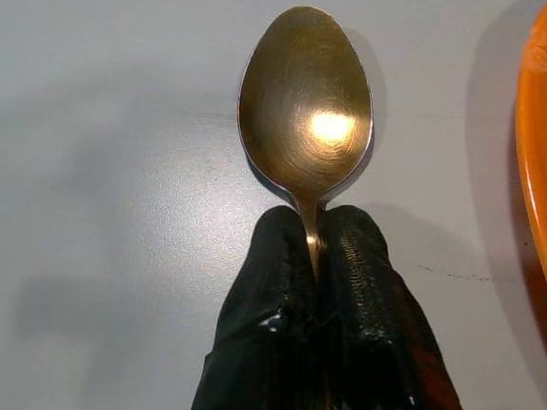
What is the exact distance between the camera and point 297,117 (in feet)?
0.367

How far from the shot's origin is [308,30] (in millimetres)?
119

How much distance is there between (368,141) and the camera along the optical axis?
11.0 centimetres

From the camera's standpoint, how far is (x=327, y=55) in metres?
0.117

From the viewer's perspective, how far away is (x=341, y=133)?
109 mm

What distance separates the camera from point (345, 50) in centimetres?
11.9

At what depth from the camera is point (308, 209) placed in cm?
10.6
